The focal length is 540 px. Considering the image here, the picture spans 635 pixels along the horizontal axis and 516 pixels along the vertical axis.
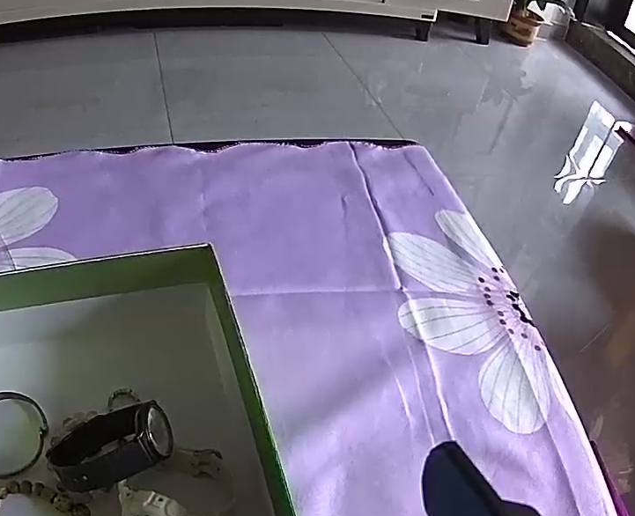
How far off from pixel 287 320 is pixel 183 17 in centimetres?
165.7

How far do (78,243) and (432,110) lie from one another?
142.3 centimetres

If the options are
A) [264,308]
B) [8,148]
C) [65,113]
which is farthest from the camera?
[65,113]

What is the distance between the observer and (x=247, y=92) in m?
1.495

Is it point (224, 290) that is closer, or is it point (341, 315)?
point (224, 290)

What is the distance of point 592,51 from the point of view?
2.390 m

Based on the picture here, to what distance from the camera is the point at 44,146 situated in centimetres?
119.6

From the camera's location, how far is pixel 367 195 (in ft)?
1.711

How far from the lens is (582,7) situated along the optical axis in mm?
2370

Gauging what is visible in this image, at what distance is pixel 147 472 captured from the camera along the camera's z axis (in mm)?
288

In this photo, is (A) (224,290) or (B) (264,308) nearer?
(A) (224,290)

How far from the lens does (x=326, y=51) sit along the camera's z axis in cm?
178.0

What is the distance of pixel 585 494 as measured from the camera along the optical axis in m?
0.339

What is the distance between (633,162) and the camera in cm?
177.1

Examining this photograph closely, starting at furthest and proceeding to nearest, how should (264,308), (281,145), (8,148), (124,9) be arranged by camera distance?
(124,9), (8,148), (281,145), (264,308)

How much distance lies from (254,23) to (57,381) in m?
1.791

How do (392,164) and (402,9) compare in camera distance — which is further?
(402,9)

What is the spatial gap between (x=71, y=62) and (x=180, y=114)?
18.74 inches

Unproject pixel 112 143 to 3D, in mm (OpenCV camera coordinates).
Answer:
(-490, -286, 1237)

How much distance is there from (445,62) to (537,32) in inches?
27.77

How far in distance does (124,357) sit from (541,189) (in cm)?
139.3

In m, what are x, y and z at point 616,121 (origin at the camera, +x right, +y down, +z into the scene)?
(1.283, -0.578, 1.989)

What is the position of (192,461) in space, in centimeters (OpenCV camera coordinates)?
(-6.9, 11.8, 29.1)
